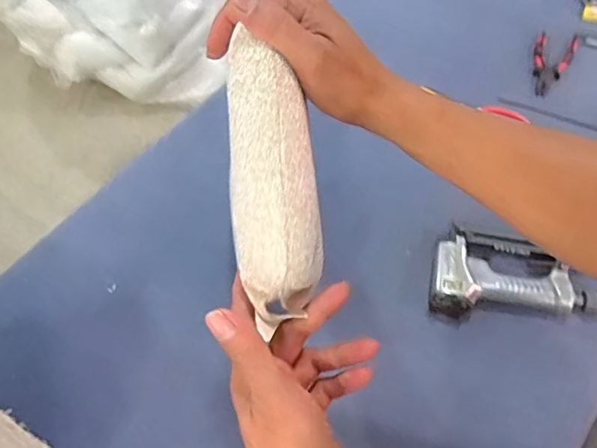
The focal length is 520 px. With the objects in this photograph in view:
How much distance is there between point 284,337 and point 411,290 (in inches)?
15.60

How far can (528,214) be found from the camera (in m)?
0.337

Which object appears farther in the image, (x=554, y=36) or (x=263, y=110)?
(x=554, y=36)

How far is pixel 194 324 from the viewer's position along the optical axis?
0.720 metres

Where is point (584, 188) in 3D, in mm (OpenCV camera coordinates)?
(176, -22, 316)

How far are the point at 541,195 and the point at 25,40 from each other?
2098 mm

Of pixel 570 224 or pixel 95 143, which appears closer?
pixel 570 224

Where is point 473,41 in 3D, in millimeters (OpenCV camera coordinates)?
(329, -342, 968)

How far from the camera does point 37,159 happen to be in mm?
1983

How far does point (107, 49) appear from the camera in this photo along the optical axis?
182.0cm

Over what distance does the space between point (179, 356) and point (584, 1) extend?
98.1 cm

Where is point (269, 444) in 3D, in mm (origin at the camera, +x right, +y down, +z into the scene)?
(-15, 117, 273)

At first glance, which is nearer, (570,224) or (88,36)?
(570,224)

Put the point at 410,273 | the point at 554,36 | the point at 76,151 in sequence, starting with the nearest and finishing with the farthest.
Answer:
the point at 410,273 < the point at 554,36 < the point at 76,151

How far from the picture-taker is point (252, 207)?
1.013 feet

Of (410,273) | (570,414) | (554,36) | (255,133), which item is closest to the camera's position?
(255,133)

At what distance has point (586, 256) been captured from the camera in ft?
1.071

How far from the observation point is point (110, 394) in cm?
66.3

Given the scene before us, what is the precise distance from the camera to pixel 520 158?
12.90 inches

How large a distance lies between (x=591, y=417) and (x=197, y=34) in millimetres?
1738

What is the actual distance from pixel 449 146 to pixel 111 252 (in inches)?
22.40

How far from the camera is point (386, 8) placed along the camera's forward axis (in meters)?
1.044

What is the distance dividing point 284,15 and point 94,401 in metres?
0.550
